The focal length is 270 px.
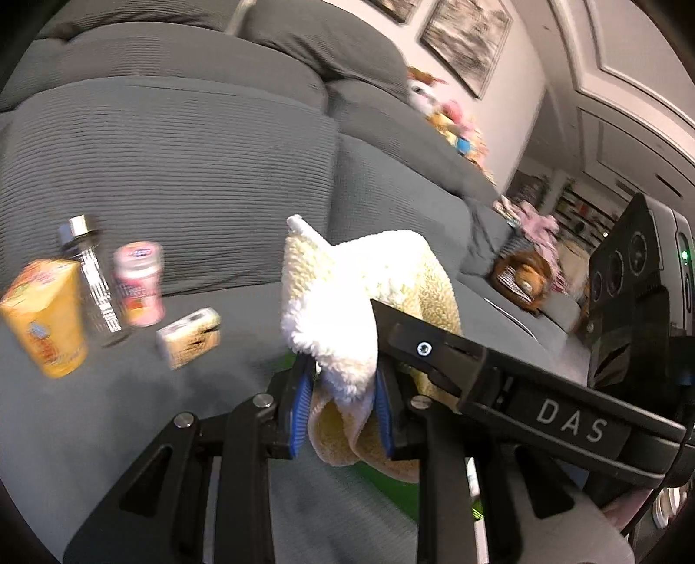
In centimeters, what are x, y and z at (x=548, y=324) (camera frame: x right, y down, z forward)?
(96.7, 19.6, 100.4)

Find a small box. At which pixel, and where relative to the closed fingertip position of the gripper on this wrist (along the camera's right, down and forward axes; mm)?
(189,337), offset (-173, 25, 123)

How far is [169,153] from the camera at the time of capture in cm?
27.5

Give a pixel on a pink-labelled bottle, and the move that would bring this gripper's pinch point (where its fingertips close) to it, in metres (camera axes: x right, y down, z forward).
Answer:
(138, 284), offset (-0.254, -0.034, 0.123)

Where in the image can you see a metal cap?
[82, 226]

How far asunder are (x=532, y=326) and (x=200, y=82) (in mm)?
1266

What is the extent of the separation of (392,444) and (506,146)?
83.04 inches

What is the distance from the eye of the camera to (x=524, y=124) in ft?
5.011

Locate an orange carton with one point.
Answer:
(46, 315)

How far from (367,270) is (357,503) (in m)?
0.230

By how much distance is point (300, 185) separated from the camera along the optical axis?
440 millimetres

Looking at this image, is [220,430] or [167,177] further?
[167,177]

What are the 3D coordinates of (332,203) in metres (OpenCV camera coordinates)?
(-0.032, -0.173, 0.557)

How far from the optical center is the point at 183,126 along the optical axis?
27.8cm

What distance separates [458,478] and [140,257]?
13.73 inches

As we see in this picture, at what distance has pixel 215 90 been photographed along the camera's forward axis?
29.7cm

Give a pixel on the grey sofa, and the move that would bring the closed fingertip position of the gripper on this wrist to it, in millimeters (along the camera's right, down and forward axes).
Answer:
(174,174), offset (-237, -185, 157)

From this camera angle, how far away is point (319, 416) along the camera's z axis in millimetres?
110

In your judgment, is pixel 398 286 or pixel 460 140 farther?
pixel 460 140

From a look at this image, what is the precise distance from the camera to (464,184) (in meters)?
1.041

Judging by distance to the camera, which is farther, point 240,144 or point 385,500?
point 240,144

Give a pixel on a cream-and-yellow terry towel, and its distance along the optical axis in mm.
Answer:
(349, 296), 98 mm

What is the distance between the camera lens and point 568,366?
28.72 inches
